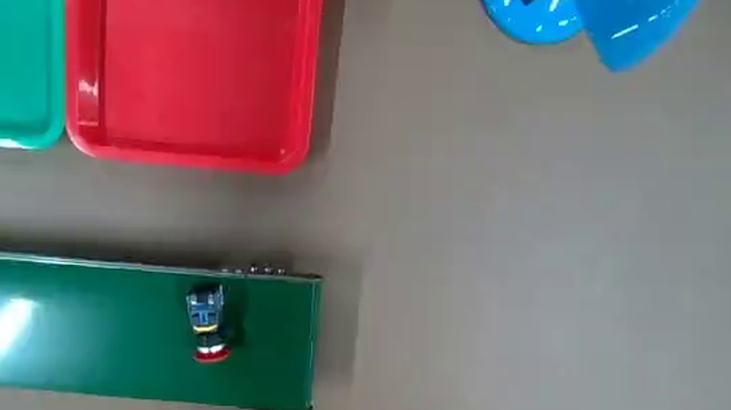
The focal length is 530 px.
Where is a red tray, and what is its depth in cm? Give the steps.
Location: (196, 22)
Endpoints: (69, 48), (317, 50)
Apparent span = √((317 − 69)² + (50 − 48)²) = 248 px
Real span ≈ 26.1 cm
Depth = focal length × real span ÷ apparent span = 530 × 26.1 ÷ 248 = 55.8 cm
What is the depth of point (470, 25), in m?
0.569
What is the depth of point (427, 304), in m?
0.636
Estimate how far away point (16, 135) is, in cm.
57.1
